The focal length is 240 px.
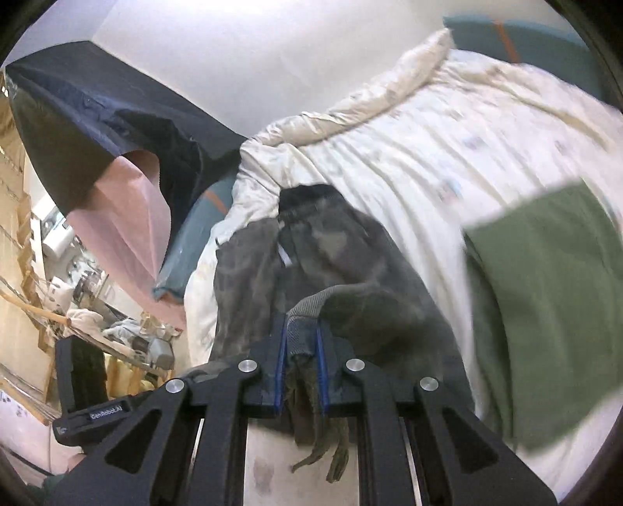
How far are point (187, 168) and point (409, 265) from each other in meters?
0.93

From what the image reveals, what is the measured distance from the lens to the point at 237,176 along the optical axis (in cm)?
108.1

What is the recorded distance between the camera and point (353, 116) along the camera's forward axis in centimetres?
78.2

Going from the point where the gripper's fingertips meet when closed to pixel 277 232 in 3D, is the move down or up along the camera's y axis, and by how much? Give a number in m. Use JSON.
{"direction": "up", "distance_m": 0.093}

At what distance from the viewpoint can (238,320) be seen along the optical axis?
48.8 cm

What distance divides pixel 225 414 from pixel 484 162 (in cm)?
53.9

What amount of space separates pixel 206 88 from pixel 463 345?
1663 mm

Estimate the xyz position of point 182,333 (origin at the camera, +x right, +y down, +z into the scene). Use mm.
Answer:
(-1057, 660, 1878)

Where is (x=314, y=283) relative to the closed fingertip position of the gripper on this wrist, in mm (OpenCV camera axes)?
(23, 9, 321)

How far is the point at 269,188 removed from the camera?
89.2 cm

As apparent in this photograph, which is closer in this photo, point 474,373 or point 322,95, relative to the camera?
point 474,373

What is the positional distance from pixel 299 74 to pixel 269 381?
1520mm

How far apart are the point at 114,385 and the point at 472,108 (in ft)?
8.26

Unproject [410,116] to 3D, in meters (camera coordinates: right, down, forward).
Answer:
(0.348, -0.459, 0.614)

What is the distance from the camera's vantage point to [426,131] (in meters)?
0.51

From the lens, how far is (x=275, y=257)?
491 mm

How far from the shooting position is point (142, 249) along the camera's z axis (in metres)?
0.75

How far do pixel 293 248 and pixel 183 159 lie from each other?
73.3cm

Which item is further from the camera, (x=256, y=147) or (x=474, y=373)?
(x=256, y=147)

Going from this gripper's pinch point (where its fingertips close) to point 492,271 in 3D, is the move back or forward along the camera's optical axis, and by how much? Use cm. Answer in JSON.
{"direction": "forward", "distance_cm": 8.1}

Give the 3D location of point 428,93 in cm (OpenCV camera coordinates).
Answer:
(45.2, -59.1, 61.8)

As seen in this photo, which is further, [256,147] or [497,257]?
[256,147]

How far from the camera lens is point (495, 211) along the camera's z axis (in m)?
0.29

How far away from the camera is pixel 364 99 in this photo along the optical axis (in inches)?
29.29

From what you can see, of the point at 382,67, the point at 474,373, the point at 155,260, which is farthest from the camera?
the point at 382,67

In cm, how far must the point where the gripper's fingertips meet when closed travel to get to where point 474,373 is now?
24.7

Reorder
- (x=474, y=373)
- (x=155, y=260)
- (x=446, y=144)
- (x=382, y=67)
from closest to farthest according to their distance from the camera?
(x=474, y=373)
(x=446, y=144)
(x=155, y=260)
(x=382, y=67)
